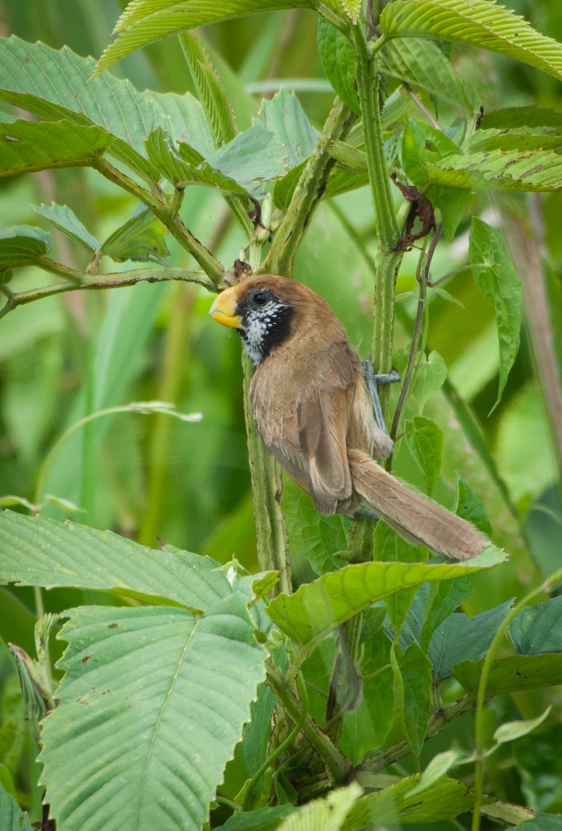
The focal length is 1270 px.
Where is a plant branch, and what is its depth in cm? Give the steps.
Location: (167, 220)
Opposite edges: (100, 158), (223, 273)
Size in the image = √((223 − 100)² + (273 − 158)²) = 168 px
Real size ≈ 7.6 cm
Distance from the camera = focal length × real size / size in the image = 1270 × 7.6 / 168 = 57.5 cm
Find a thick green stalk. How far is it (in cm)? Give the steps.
Location: (378, 205)
Opposite edges: (358, 25), (385, 411)
Size in the image = √((385 − 358)² + (411 − 25)²) = 387 px
Real size ≈ 16.8 cm
Distance from the camera = focal length × real size / size in the image = 1270 × 16.8 / 387 = 55.1 cm
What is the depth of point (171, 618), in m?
0.522
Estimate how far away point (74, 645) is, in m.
0.509
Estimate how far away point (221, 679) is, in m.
0.492
